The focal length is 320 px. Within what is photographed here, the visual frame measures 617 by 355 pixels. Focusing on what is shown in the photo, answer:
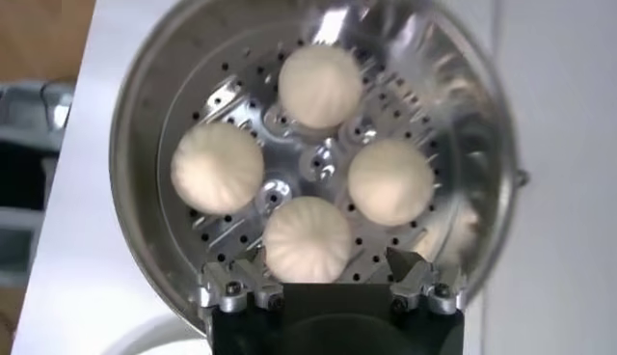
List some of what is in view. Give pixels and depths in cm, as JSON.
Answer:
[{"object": "shiny steamer", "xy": [135, 125], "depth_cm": 22.6}]

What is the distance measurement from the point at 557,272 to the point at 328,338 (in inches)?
19.22

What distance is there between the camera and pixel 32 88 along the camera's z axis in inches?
36.45

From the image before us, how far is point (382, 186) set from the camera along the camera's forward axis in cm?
26.3

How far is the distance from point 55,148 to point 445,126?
100.5 centimetres

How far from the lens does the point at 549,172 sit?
1.605 ft

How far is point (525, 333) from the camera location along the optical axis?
430 mm

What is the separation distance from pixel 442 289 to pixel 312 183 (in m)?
0.160

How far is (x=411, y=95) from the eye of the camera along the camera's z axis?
313mm

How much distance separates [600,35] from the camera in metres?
0.540

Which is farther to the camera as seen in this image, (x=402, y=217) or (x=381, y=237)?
(x=381, y=237)

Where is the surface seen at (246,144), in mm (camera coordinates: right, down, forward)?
(-53, -28, 253)

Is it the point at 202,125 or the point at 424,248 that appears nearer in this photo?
the point at 202,125

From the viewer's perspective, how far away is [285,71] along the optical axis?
0.902 feet

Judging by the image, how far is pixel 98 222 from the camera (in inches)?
15.85

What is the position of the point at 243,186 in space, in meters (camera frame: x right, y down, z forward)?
(-0.054, 0.006, 0.248)

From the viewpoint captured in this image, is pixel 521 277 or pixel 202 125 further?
pixel 521 277

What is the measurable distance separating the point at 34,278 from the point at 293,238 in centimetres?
36.5
